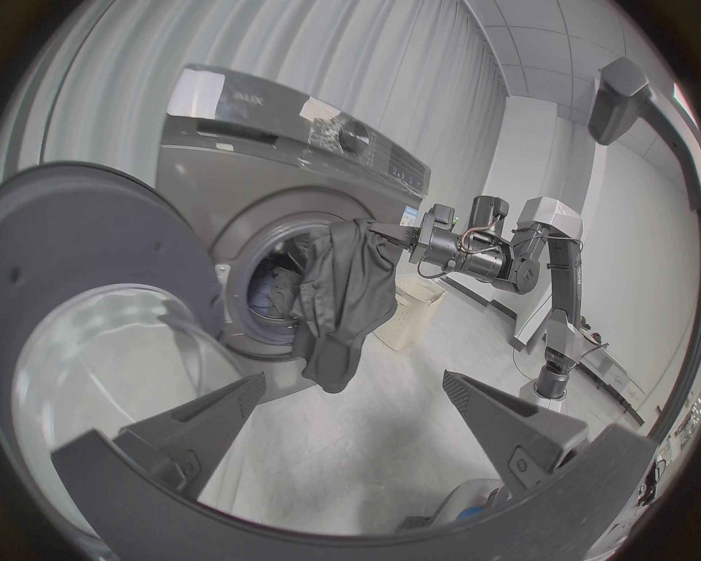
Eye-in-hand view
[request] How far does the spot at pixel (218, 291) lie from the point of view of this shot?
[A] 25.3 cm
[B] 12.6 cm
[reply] [A]
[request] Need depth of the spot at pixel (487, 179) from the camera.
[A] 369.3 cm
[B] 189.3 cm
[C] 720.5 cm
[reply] [B]
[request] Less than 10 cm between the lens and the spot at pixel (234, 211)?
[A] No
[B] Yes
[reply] [A]
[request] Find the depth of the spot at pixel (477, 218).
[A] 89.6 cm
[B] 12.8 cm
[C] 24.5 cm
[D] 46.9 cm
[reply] [C]
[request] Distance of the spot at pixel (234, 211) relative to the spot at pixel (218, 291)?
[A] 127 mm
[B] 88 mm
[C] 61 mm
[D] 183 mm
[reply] [A]
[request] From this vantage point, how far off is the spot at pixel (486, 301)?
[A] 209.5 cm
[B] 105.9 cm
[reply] [A]
